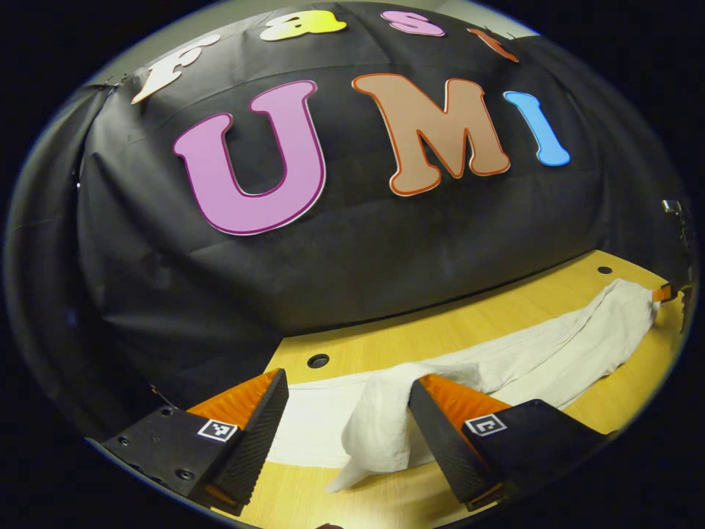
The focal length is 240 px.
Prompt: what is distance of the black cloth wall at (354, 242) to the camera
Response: I'd estimate 434 mm.

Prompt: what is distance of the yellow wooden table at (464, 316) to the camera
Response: I'd estimate 470 mm.

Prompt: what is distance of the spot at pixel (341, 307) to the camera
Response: I'd estimate 495 mm.

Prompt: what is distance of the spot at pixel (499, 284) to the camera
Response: I'd estimate 523 mm.

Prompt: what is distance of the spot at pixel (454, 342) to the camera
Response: I'd estimate 402 mm.

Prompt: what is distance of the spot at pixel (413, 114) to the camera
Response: I'd estimate 344 mm.

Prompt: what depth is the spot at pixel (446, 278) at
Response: Depth: 494 mm.

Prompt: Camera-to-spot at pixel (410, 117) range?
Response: The depth is 347 mm.

